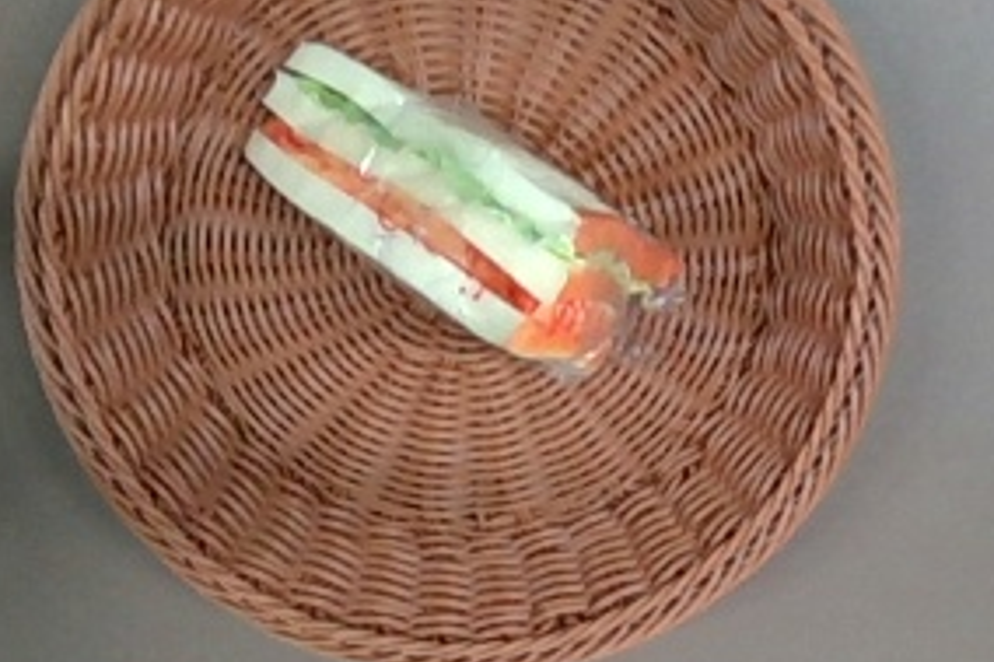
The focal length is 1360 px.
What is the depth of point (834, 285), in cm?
47.4
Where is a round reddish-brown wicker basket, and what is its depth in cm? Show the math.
Position in the image: (761, 446)
Edge pixels: (15, 241), (897, 241)
Size in pixels = 897 - 15 = 882 px
Physical size ≈ 29.6 cm
Depth = focal length × physical size / size in pixels = 1360 × 29.6 / 882 = 45.6 cm
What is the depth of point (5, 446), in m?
0.526
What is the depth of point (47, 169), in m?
0.449
